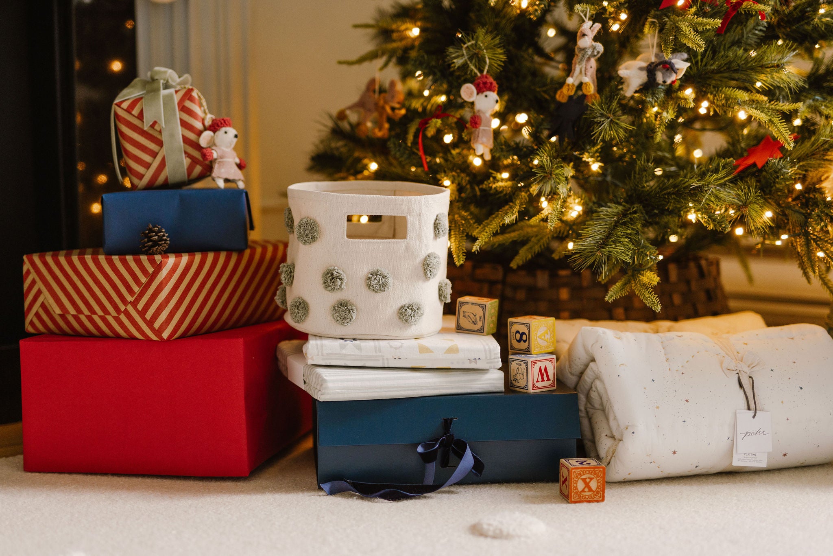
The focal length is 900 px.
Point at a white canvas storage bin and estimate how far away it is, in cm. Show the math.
Location: (367, 258)
Opposite edges: (282, 265), (446, 253)
Apparent size = √((446 - 282)² + (265 - 253)²) = 164 px
True size ≈ 17.9 cm
Depth = focal length × true size / apparent size = 900 × 17.9 / 164 = 98.2 cm
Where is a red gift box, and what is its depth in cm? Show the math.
Location: (160, 403)
Opposite edges: (25, 406), (310, 401)
Apparent size = √((310 - 25)² + (406 - 401)²) = 285 px
True size ≈ 31.7 cm
Depth = focal length × true size / apparent size = 900 × 31.7 / 285 = 100.1 cm
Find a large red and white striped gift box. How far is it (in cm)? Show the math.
Location: (151, 291)
Opposite edges: (26, 296), (275, 286)
Apparent size = √((275 - 26)² + (296 - 286)²) = 249 px
True size ≈ 28.3 cm
Depth = focal length × true size / apparent size = 900 × 28.3 / 249 = 102.3 cm
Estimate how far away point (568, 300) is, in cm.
120.9
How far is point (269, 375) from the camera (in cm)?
105.0
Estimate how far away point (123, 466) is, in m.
1.007
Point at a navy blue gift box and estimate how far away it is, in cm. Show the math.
Location: (420, 420)
Opposite edges: (315, 443), (577, 430)
Apparent size = √((577 - 315)² + (443 - 430)²) = 262 px
True size ≈ 28.5 cm
Depth = focal length × true size / apparent size = 900 × 28.5 / 262 = 97.9 cm
